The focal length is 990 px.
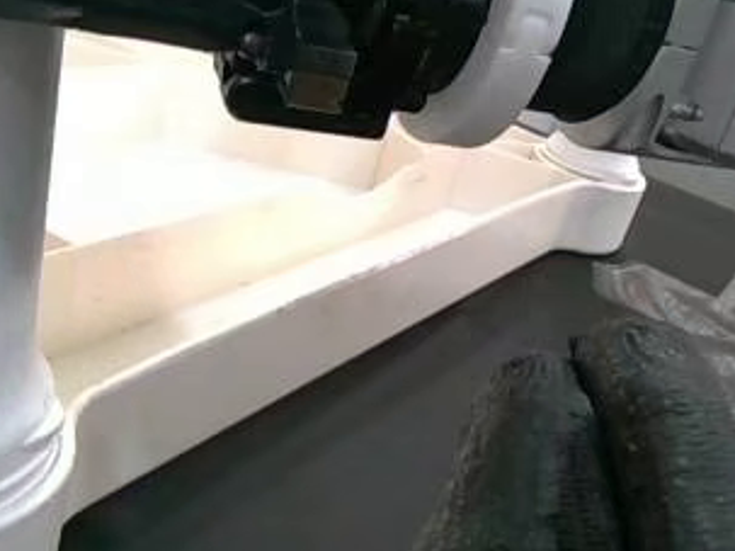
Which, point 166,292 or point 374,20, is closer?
point 374,20

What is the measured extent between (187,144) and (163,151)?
0.045 feet

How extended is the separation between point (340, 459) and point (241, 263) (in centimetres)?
9.3

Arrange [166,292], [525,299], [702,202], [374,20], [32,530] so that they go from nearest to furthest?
[374,20], [32,530], [166,292], [525,299], [702,202]

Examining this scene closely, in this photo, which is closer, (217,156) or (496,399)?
(496,399)

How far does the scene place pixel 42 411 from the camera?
0.755ft

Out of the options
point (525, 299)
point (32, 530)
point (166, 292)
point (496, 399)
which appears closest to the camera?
point (496, 399)

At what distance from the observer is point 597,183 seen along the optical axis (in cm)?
49.8

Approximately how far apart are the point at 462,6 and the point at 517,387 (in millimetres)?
87

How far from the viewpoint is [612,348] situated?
0.282 feet

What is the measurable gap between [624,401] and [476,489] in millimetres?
14

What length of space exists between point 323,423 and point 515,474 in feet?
0.857

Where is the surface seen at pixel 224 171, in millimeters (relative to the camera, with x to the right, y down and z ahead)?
(-65, -48, 480)

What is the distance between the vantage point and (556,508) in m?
0.067

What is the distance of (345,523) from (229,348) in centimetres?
6.0

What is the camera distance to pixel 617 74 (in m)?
0.174

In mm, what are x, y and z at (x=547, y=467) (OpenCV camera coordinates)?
(13, 14, 70)

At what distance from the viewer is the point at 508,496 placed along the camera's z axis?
68mm

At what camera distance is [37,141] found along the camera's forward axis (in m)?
0.197

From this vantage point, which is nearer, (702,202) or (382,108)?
(382,108)

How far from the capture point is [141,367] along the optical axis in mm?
265

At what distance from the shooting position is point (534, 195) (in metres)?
0.464

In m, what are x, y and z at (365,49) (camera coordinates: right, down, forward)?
(0.000, -0.035, 0.158)
